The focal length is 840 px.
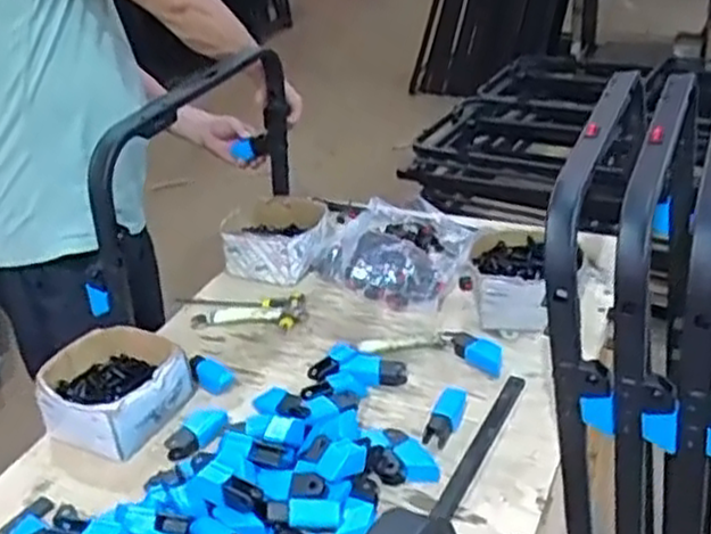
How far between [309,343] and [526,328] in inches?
11.74

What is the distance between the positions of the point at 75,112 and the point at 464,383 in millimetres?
761

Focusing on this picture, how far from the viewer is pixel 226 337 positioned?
47.96 inches

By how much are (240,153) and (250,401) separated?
0.686 meters

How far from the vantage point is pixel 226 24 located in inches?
58.77

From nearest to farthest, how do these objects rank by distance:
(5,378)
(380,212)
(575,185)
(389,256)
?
(575,185) → (389,256) → (380,212) → (5,378)

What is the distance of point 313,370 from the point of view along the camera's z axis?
1095mm

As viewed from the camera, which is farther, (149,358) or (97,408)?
(149,358)

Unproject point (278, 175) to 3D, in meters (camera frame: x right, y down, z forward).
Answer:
(-0.145, -0.170, 1.582)

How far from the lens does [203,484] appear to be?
2.767 feet

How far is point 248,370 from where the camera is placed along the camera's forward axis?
3.717ft

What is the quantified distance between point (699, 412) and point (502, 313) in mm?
361

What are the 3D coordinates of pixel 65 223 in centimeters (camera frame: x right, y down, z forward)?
(-46.4, -6.9, 133.6)

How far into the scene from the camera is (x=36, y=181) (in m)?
1.318

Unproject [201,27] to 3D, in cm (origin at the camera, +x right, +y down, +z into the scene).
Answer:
(-26.1, -40.6, 143.8)

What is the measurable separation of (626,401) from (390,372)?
33.1 centimetres

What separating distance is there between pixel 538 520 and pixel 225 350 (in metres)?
0.518

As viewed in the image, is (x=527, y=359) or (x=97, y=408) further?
(x=527, y=359)

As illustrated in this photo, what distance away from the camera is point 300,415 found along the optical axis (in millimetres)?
990

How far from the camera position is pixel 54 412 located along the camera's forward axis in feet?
3.300

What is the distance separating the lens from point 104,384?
108.4 cm

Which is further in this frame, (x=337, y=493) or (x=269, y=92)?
(x=269, y=92)

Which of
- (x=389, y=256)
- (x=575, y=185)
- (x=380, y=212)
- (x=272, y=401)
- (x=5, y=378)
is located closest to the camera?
(x=575, y=185)
